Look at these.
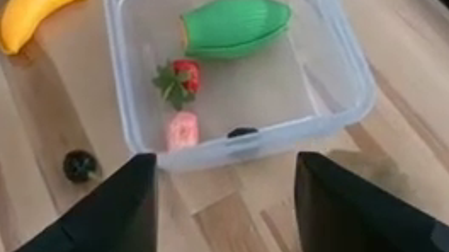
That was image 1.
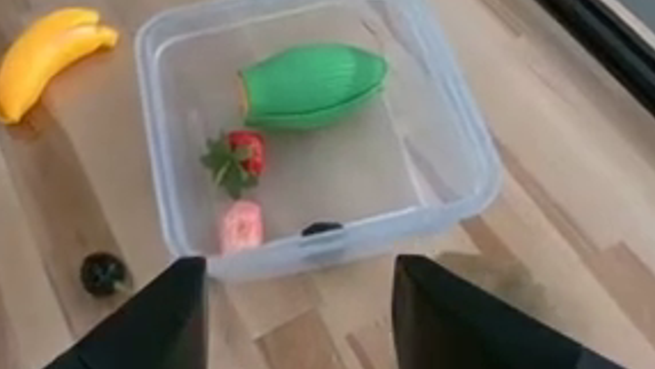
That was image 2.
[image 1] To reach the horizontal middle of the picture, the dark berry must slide right.
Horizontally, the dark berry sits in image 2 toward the left.
